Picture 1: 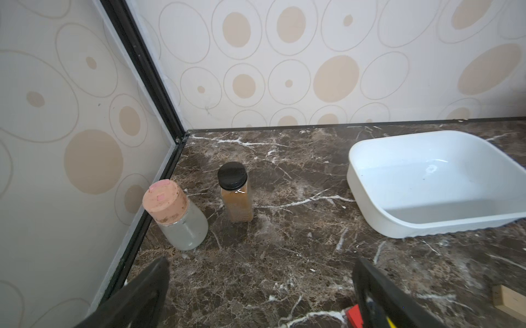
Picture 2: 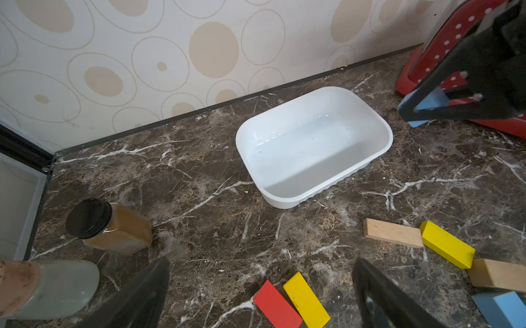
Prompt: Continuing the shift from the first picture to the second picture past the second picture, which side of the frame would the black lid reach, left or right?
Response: left

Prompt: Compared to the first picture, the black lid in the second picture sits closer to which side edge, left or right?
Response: left

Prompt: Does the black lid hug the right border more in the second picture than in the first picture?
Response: no

